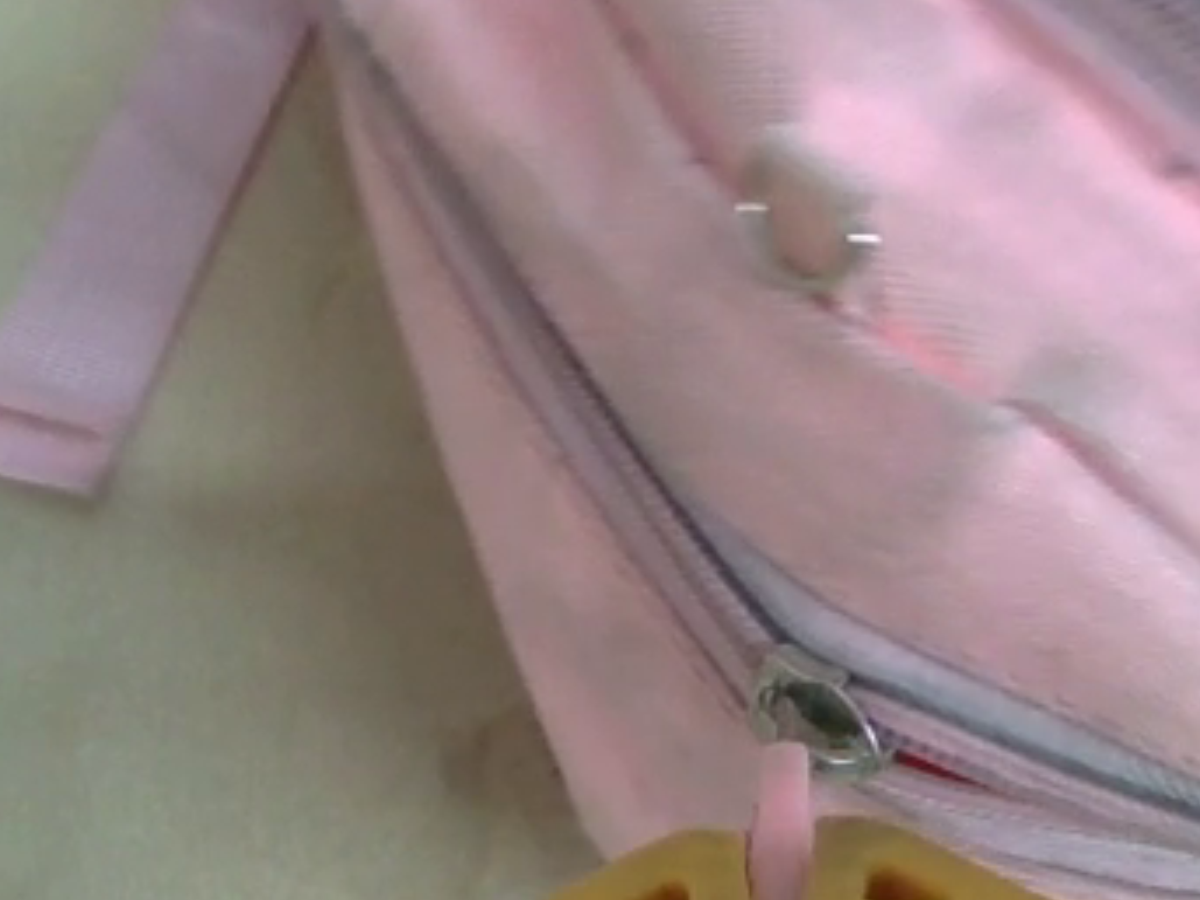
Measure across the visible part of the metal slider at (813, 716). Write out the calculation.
Real size ≈ 1.3 cm
Opposite edges: (755, 681), (887, 760)
Apparent size = √((887 - 755)² + (760 - 681)²) = 154 px
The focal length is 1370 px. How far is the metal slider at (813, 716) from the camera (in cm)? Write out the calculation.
Distance from the camera = focal length × real size / apparent size = 1370 × 1.3 / 154 = 11.6 cm
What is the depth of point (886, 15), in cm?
11.9
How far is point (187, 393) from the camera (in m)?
0.228
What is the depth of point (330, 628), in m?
0.220
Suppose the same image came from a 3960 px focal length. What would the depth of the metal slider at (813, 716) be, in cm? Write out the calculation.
Distance from the camera = focal length × real size / apparent size = 3960 × 1.3 / 154 = 33.4 cm
